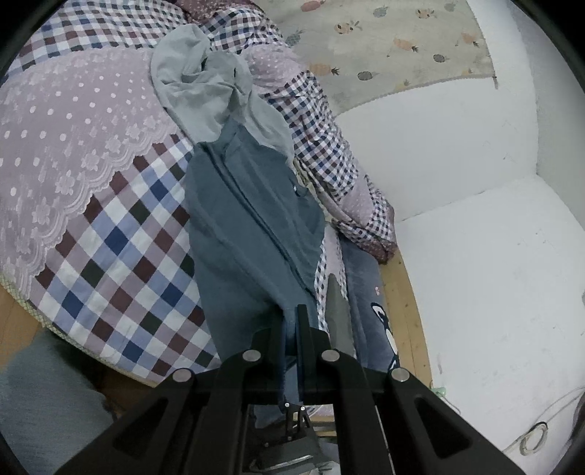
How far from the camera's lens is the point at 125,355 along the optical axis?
0.214 m

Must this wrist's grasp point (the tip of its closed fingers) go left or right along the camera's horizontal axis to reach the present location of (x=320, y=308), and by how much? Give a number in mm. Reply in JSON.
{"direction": "right", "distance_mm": 115}

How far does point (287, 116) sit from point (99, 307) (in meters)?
0.958

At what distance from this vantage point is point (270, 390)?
0.228 ft

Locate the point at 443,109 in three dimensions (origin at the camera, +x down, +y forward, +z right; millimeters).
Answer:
(-1046, 1074, 1123)

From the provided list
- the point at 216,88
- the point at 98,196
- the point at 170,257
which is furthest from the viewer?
the point at 216,88

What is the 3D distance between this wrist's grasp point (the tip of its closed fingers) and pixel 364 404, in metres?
0.081

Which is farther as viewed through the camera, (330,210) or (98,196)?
(330,210)

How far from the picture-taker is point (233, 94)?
18.41 inches

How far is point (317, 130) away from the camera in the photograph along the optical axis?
92.8cm

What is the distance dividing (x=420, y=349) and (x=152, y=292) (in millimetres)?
1381

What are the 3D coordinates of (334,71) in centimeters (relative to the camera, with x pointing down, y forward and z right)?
(-113.8, 104.2, 29.1)

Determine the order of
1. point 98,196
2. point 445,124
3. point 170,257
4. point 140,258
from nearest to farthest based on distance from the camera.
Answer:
point 98,196, point 140,258, point 170,257, point 445,124

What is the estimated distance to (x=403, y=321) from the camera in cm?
126.1

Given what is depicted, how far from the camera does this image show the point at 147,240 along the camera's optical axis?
242 mm

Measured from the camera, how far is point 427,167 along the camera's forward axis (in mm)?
1451

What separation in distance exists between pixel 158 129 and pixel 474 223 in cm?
212.6

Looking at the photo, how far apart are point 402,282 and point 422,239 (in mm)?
494

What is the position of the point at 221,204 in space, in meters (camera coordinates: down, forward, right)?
(-0.088, 0.380, -0.118)

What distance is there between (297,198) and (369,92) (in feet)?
3.558

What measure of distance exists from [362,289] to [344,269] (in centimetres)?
17.6

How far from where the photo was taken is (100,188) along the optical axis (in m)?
0.184

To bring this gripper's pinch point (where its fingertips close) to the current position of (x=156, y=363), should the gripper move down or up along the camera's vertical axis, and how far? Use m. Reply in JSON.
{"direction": "down", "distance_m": 0.116}

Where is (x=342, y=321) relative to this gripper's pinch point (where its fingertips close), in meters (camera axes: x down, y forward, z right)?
(0.240, 0.740, 0.220)

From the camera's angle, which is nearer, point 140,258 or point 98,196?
point 98,196

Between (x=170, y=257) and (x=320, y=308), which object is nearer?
(x=170, y=257)

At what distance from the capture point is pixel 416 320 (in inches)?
47.79
